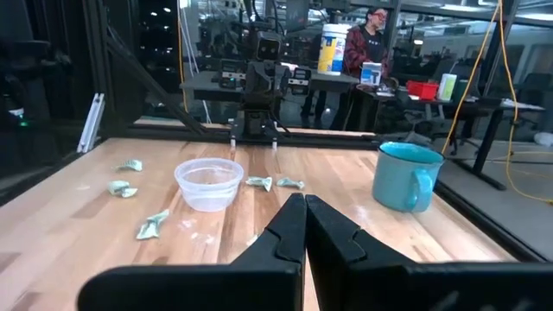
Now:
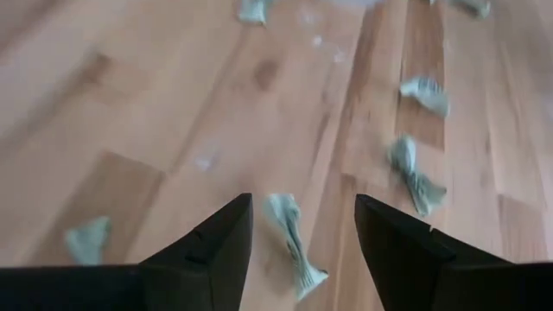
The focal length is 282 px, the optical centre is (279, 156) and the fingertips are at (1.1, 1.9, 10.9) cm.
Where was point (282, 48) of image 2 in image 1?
[171, 246]
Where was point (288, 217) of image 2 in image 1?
out of view
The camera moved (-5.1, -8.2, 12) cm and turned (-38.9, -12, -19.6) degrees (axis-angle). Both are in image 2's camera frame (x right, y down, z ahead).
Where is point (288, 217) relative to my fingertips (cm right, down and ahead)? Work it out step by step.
Same point in image 1: out of view, so can't triangulate
Estimated depth ≈ 15.2 cm
Right of the camera = (x - centre x) × depth / focal length = (288 - 279) × 15.2 / 282 = 0.5 cm
Down from the camera = (y - centre y) × depth / focal length = (217 - 156) × 15.2 / 282 = 3.3 cm
Offset = (right, down, depth) - fingertips = (0.5, 3.3, 15.2) - (1.1, 1.9, 10.9) = (-0.6, 1.4, 4.3) cm
Between the fingers? no
